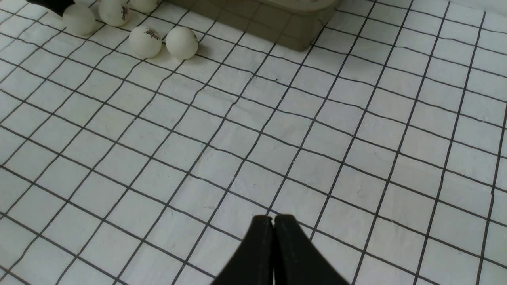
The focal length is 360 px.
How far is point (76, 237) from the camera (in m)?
0.357
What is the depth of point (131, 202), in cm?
37.5
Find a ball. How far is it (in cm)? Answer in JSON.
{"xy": [182, 44], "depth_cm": 45.9}
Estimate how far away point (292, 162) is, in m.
0.391
